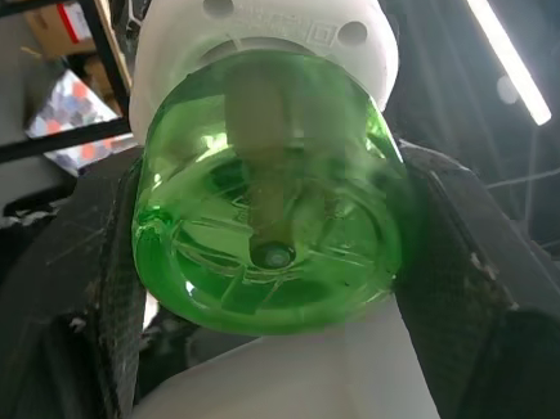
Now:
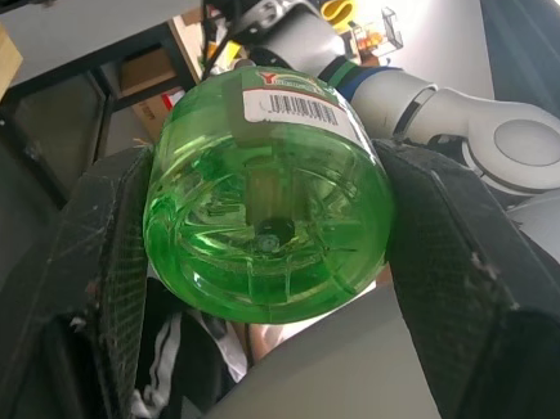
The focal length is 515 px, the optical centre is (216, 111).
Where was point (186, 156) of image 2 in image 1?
moved
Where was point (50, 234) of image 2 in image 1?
on the gripper
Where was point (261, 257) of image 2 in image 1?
moved
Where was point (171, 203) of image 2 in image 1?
moved
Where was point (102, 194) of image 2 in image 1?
on the gripper
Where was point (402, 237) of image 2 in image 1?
on the gripper
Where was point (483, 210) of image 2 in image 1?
on the gripper
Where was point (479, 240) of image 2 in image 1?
on the gripper
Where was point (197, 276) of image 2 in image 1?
moved
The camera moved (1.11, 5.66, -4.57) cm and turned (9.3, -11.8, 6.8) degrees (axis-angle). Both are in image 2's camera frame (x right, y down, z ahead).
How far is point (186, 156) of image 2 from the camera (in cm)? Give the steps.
Match in image 1: it moved, so can't triangulate
Depth by eye ≈ 8.2 cm
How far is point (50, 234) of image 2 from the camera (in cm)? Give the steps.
Match in image 1: it moves with the camera, so can't triangulate
Depth by eye ≈ 6.8 cm
